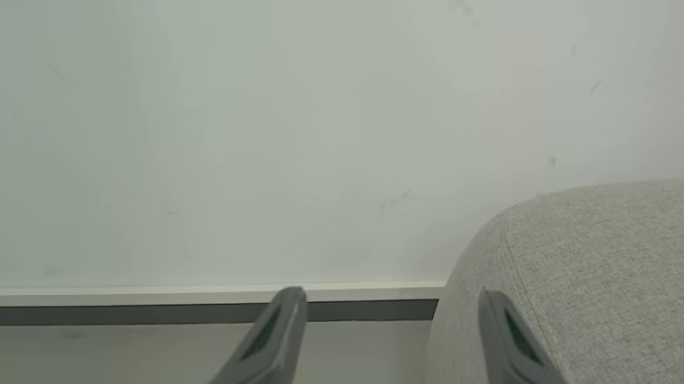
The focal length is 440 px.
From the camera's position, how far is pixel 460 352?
232 mm

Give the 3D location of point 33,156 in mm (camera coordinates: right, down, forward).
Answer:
(-343, -38, 529)

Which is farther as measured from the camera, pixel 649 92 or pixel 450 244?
pixel 450 244

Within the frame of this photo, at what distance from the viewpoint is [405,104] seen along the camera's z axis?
47.6 centimetres

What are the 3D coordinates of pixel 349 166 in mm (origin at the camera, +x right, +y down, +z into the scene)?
(10, -28, 516)

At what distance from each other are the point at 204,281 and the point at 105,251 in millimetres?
126

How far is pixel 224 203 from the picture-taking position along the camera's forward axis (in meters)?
0.55

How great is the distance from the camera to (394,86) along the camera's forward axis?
0.47 metres

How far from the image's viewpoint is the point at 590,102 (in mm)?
460

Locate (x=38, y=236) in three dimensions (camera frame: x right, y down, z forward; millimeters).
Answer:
(-380, 58, 585)

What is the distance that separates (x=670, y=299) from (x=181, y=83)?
1.520 feet

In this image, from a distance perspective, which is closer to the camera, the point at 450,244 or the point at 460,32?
the point at 460,32

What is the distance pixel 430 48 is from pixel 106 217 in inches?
16.96

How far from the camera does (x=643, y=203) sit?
9.20 inches

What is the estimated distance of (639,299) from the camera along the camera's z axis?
6.75 inches

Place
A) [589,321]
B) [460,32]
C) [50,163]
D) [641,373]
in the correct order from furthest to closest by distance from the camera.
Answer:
[50,163] > [460,32] > [589,321] > [641,373]

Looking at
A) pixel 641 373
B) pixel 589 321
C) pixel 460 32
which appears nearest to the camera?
pixel 641 373

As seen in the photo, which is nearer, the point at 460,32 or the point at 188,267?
the point at 460,32

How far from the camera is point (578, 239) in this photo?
22.0 centimetres

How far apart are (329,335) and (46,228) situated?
0.38 m

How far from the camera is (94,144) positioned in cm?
51.9

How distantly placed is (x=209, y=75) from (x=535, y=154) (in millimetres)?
365

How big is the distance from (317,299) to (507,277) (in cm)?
40.5
